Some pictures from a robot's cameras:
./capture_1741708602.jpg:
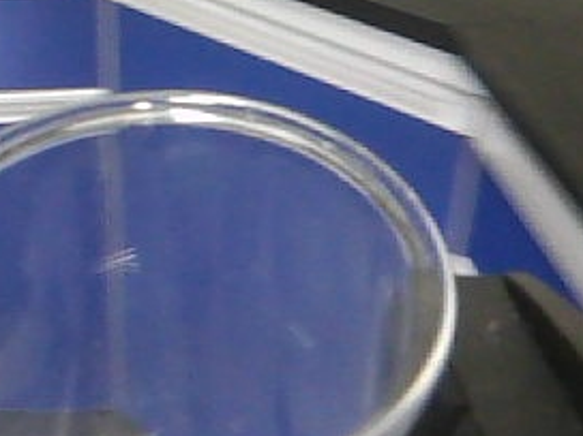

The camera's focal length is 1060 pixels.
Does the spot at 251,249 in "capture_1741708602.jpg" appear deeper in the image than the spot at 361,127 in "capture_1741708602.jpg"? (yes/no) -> No
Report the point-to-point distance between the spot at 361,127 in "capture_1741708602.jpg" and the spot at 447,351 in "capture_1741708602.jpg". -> 0.787 meters
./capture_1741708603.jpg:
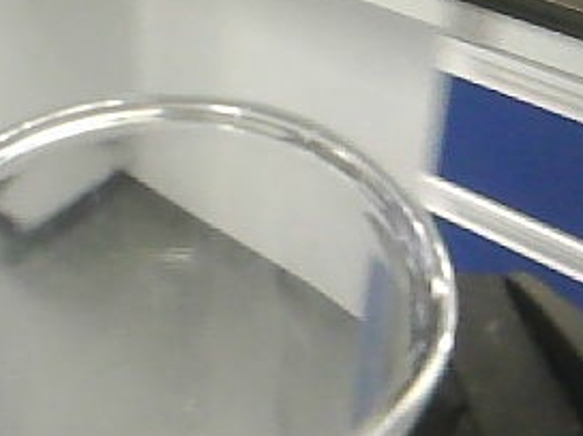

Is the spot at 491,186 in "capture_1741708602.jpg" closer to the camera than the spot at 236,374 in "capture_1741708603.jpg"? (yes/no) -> No
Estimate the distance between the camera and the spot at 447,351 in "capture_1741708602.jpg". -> 0.108 meters
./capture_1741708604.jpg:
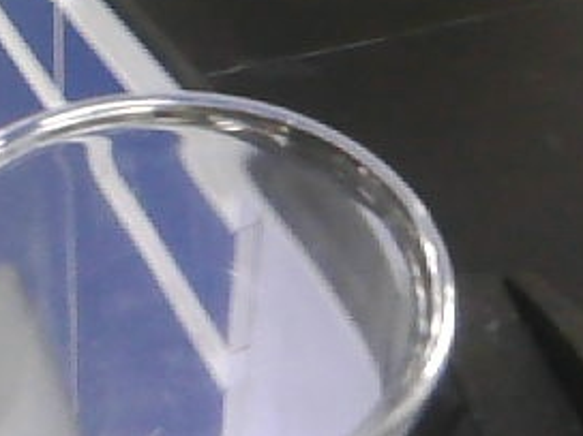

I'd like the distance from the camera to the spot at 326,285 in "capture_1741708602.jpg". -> 0.134 meters
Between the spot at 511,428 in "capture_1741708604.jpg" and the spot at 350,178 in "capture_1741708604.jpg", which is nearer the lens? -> The spot at 511,428 in "capture_1741708604.jpg"
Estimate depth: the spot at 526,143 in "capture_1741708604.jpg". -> 0.682 meters
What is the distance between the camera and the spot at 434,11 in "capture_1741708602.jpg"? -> 0.801 meters
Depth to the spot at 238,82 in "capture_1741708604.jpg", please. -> 0.706 meters
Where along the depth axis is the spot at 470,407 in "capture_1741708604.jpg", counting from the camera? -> 0.099 meters
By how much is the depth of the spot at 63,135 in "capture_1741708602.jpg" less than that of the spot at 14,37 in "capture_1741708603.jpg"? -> 1.285 meters
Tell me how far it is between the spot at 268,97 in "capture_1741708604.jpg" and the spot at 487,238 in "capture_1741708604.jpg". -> 0.171 meters
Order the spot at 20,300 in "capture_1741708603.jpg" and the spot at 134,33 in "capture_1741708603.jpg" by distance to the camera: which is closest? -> The spot at 20,300 in "capture_1741708603.jpg"
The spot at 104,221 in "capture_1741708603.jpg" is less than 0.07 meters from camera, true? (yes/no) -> No
